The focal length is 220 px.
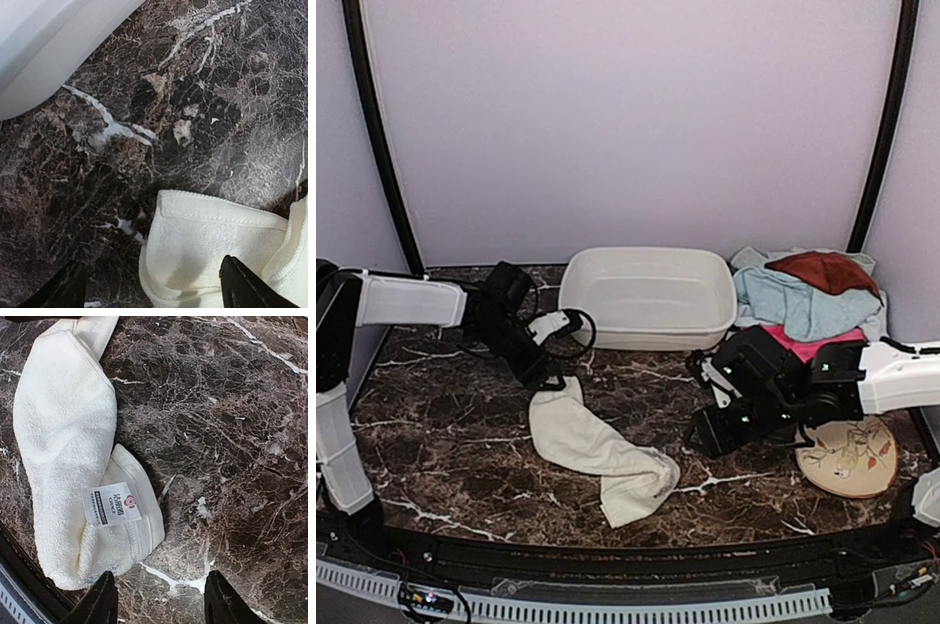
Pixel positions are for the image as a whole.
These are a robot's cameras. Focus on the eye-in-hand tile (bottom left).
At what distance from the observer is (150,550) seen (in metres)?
0.171

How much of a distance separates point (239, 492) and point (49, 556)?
0.492ft

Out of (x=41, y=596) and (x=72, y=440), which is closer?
(x=72, y=440)

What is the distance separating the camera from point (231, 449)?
0.175 metres

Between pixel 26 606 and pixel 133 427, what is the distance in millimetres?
275

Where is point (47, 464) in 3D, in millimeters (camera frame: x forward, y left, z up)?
(179, 95, 5)

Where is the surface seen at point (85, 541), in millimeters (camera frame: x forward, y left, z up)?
(136, 46, -47)

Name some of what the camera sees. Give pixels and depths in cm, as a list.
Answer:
- small white label (111, 504): 15.6 cm

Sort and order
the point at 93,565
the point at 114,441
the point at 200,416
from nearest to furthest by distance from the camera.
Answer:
1. the point at 93,565
2. the point at 200,416
3. the point at 114,441

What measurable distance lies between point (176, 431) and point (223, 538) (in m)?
0.100

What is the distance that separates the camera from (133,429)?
0.203 meters

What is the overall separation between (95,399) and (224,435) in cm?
12.6

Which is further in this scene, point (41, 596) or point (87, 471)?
point (41, 596)

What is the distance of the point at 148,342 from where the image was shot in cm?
20.9

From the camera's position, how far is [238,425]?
0.175 m

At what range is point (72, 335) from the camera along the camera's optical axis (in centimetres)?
18.9

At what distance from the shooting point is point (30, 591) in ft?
0.748

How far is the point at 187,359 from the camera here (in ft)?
0.636
